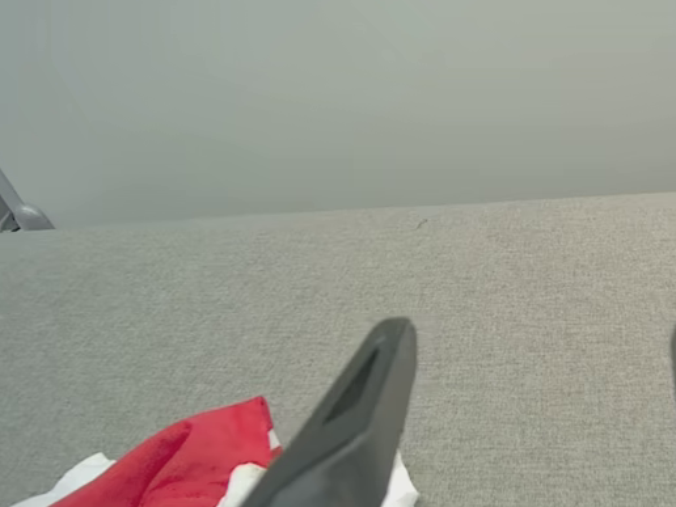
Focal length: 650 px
pixel x=334, y=98 vs pixel x=39, y=343 farther: Pixel x=334, y=98
depth order pixel x=199, y=287 vs pixel x=203, y=415 - farther: Pixel x=199, y=287
depth to pixel x=13, y=453: 37.0cm
farther target (pixel x=3, y=354, pixel x=80, y=203): Pixel x=80, y=203
Euclidean pixel x=80, y=203–pixel x=3, y=354: 52.1cm
Euclidean pixel x=39, y=343–pixel x=13, y=453: 9.3cm
